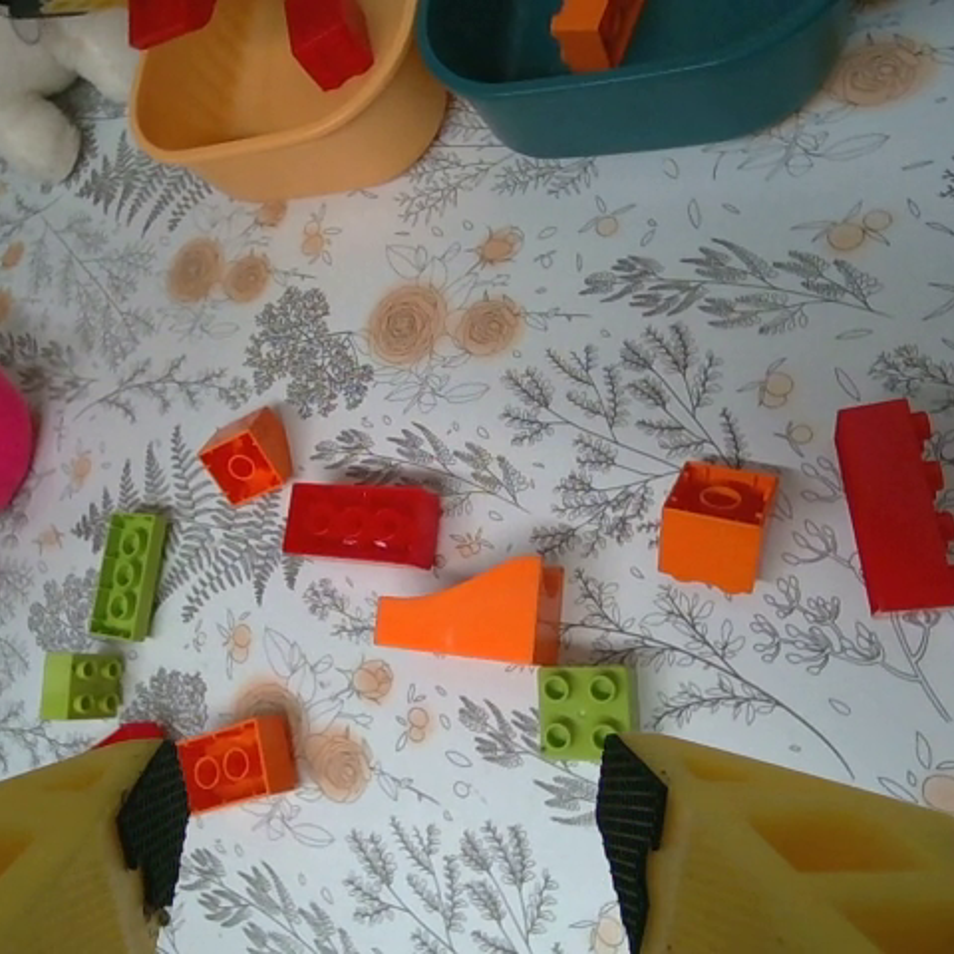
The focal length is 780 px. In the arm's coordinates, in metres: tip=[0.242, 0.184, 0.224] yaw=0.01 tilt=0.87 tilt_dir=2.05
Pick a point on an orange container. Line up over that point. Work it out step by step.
Orange container: pixel (225, 104)
Going straight down, the gripper lands at: (670, 735)
Offset right in the image ≈ -0.198 m
Offset up in the image ≈ 0.345 m
Image right, in the arm's axes = (cos(yaw), sin(yaw)) = (cos(0.01), sin(0.01)) = (1.000, 0.010)
Image up, in the arm's axes = (-sin(yaw), cos(yaw)) = (-0.010, 1.000)
Move = offset right · image right + offset up · image up = -0.198 · (1.000, 0.010) + 0.345 · (-0.010, 1.000) = (-0.201, 0.343) m
Goal = tip + move = (0.242, 0.184) + (-0.201, 0.343) = (0.041, 0.527) m
Length of the move = √((-0.201)² + 0.343²) = 0.398 m
Lined up to begin with (within 0.02 m)? 0.398 ≥ 0.02, so no
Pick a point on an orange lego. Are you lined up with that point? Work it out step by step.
Orange lego: pixel (499, 617)
Going straight down, the gripper lands at: (670, 735)
Offset right in the image ≈ -0.049 m
Offset up in the image ≈ 0.041 m
Image right, in the arm's axes = (cos(yaw), sin(yaw)) = (cos(0.01), sin(0.01)) = (1.000, 0.010)
Image up, in the arm's axes = (-sin(yaw), cos(yaw)) = (-0.010, 1.000)
Move = offset right · image right + offset up · image up = -0.049 · (1.000, 0.010) + 0.041 · (-0.010, 1.000) = (-0.049, 0.041) m
Goal = tip + move = (0.242, 0.184) + (-0.049, 0.041) = (0.193, 0.225) m
Length of the move = √((-0.049)² + 0.041²) = 0.064 m
Lined up (within 0.02 m)? 0.064 ≥ 0.02, so no
